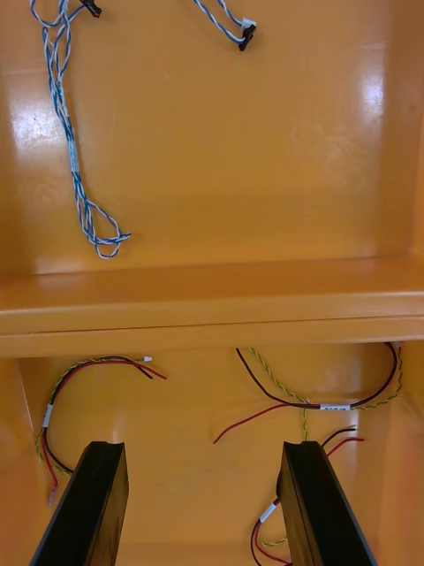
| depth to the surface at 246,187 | 23.6 cm |
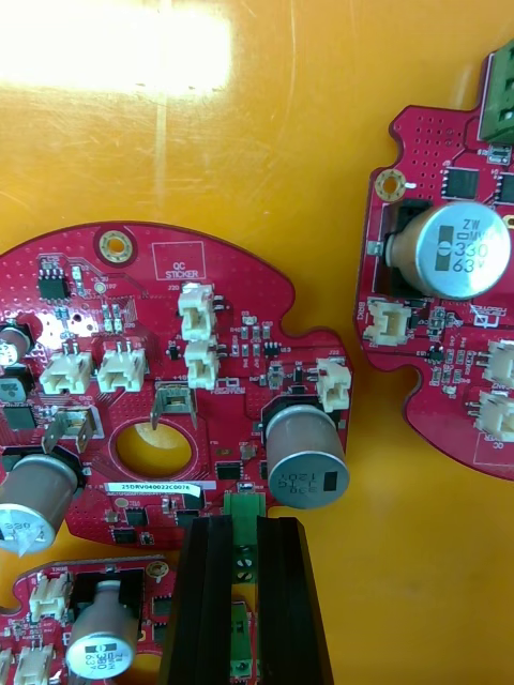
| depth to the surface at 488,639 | 12.8 cm |
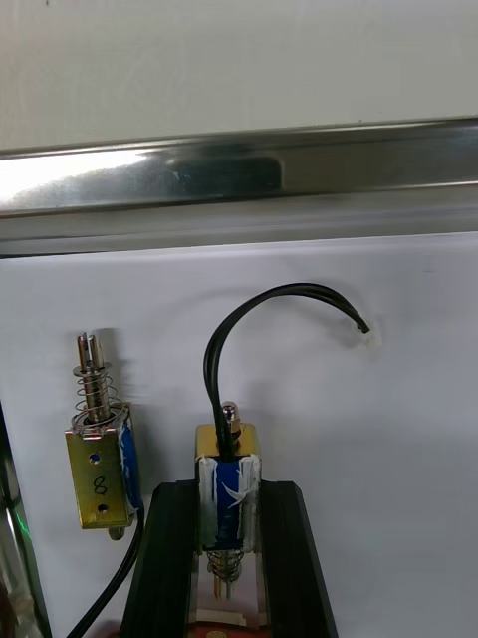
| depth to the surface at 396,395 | 11.5 cm |
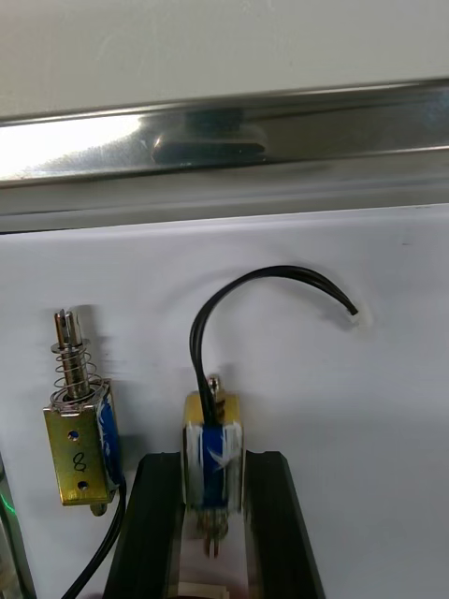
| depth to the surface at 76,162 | 6.6 cm |
